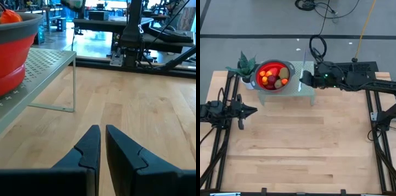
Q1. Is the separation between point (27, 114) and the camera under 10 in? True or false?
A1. False

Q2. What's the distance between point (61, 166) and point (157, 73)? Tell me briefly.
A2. The vector from point (61, 166) to point (157, 73) has a length of 29.8 in.

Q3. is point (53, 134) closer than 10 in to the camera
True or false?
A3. False

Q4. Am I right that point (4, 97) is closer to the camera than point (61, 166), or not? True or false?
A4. False

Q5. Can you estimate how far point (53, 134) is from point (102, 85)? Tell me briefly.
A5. Point (102, 85) and point (53, 134) sit about 11.6 in from each other.

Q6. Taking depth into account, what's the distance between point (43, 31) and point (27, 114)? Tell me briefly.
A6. Going straight from point (43, 31) to point (27, 114) covers 213.6 in.

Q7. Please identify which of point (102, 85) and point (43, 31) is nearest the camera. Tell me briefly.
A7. Comparing point (102, 85) with point (43, 31), the nearer to the camera is point (102, 85).

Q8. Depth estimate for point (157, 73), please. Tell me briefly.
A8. In camera coordinates, point (157, 73) has a depth of 29.9 in.

